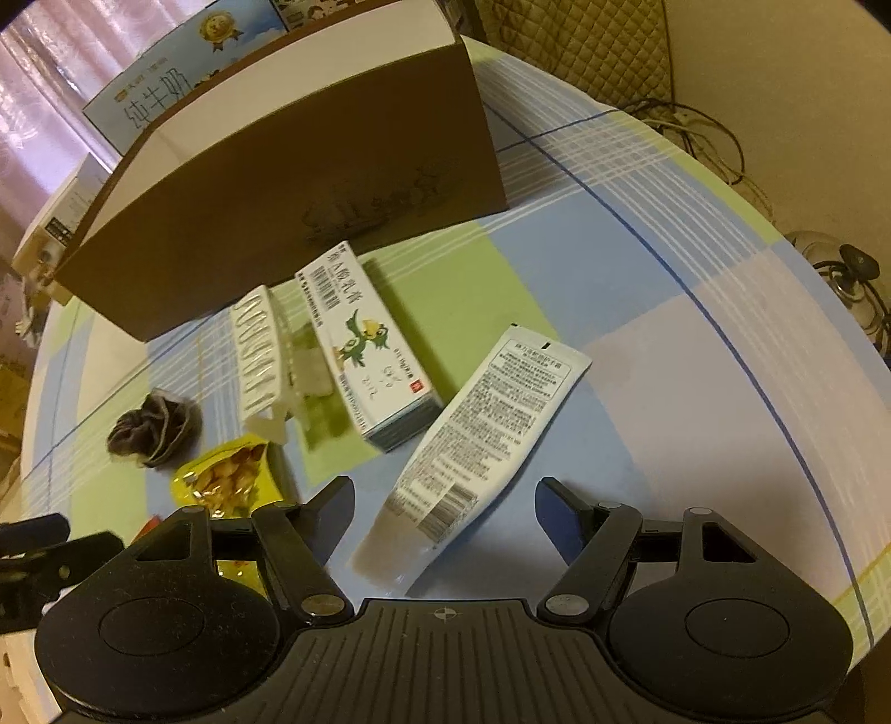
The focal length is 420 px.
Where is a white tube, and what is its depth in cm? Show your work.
Location: (487, 431)
Edge pixels: (427, 432), (503, 487)
Apparent span = √((503 - 427)² + (487 - 432)²) = 94 px
True span ≈ 4.1 cm
Distance from the camera = focal length × true span / apparent span = 420 × 4.1 / 94 = 18.3 cm
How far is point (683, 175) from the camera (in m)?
0.222
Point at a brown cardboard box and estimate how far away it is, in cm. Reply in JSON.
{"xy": [378, 157], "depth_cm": 20.1}
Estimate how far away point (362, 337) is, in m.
0.203
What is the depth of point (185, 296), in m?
0.273
